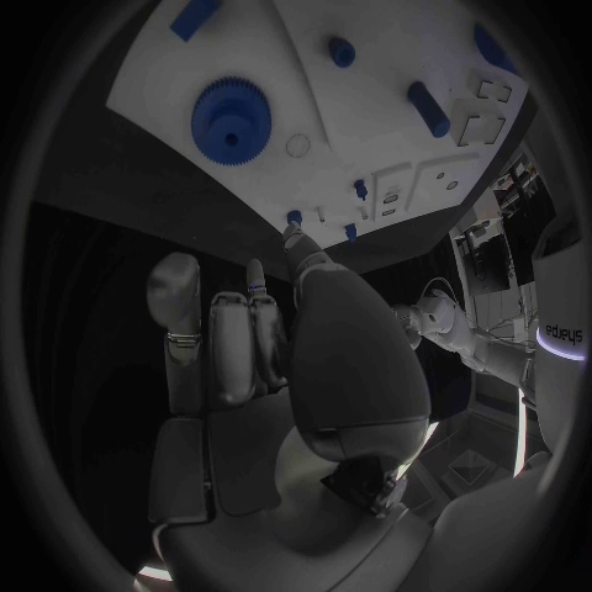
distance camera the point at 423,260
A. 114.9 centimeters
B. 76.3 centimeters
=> A.
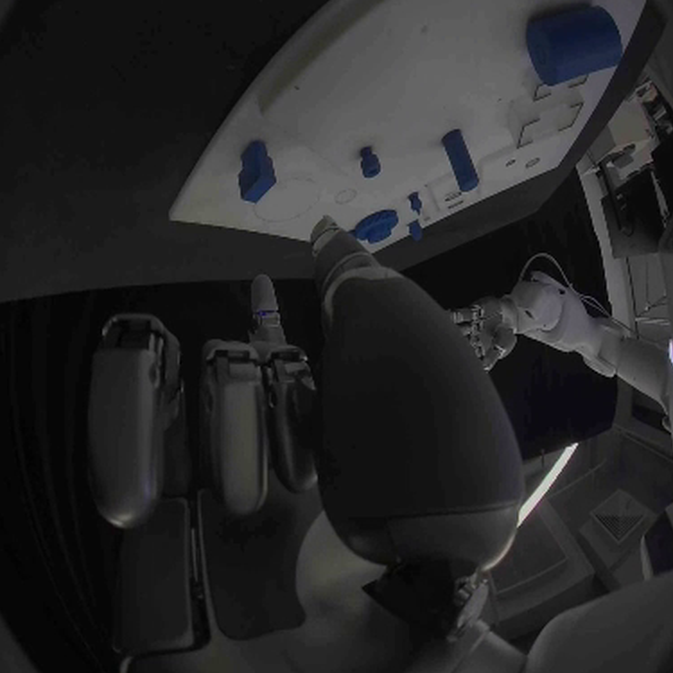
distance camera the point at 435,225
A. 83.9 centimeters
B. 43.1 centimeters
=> B.
